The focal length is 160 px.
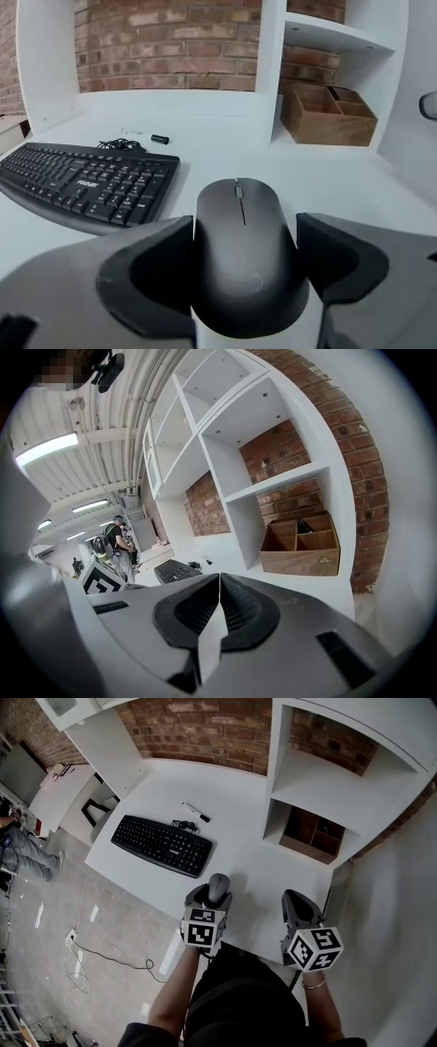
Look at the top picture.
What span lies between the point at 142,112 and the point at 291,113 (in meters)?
0.472

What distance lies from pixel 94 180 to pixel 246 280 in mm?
242

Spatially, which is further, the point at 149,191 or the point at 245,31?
the point at 245,31

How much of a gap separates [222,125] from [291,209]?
0.995ft

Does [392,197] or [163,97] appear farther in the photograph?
[163,97]

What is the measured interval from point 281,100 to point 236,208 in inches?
18.74

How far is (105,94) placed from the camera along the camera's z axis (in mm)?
514

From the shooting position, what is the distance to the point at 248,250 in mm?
85

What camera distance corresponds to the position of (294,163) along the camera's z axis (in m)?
0.277

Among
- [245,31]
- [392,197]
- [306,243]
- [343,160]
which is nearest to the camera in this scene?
[306,243]

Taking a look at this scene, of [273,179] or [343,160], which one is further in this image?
[343,160]

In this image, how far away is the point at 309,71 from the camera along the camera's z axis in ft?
1.470

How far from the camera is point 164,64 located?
0.501 m

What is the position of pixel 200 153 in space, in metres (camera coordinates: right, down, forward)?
(-0.034, -0.040, 0.314)

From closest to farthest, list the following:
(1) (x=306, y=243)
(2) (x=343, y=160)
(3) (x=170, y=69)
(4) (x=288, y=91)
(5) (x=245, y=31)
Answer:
(1) (x=306, y=243) < (2) (x=343, y=160) < (4) (x=288, y=91) < (5) (x=245, y=31) < (3) (x=170, y=69)

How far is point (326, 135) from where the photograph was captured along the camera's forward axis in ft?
0.949

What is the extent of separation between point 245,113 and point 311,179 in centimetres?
33.5

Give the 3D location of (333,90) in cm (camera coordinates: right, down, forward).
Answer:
(28.6, -20.4, 31.0)

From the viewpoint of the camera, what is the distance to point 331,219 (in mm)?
76

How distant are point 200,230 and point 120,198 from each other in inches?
5.53

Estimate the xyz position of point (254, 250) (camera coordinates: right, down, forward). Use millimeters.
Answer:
(18, 41, 85)

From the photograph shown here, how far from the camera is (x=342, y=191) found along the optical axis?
0.696 ft

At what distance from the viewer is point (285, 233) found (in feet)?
0.318
